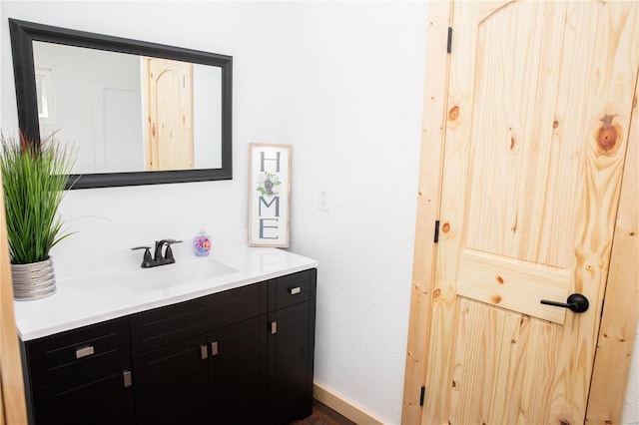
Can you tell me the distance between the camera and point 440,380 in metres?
1.91

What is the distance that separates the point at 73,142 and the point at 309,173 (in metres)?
1.13

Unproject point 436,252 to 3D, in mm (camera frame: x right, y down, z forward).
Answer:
(507, 175, 1861)

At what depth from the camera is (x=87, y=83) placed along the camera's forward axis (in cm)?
179

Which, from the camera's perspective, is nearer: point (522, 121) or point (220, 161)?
point (522, 121)

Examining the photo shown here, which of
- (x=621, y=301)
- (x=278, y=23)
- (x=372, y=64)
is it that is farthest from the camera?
(x=278, y=23)

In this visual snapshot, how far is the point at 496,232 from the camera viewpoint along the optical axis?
1678 millimetres

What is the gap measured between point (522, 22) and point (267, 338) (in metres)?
1.68

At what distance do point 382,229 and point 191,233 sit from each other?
38.8 inches

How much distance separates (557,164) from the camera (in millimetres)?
1505

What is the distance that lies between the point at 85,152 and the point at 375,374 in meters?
1.70

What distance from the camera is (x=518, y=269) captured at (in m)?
1.62

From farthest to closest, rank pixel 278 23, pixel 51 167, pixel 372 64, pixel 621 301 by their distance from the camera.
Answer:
pixel 278 23
pixel 372 64
pixel 51 167
pixel 621 301

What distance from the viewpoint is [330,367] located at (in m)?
2.40

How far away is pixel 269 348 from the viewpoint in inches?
80.5

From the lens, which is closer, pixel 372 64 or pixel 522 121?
pixel 522 121

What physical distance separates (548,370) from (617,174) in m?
0.74

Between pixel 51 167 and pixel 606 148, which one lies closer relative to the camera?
pixel 606 148

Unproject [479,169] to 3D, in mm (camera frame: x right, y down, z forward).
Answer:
(632, -171, 1700)

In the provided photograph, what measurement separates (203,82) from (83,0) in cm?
59

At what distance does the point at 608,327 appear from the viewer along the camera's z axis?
4.71ft

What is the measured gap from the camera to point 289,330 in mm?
2133

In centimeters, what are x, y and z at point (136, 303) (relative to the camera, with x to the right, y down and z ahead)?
(-67, 33, 157)
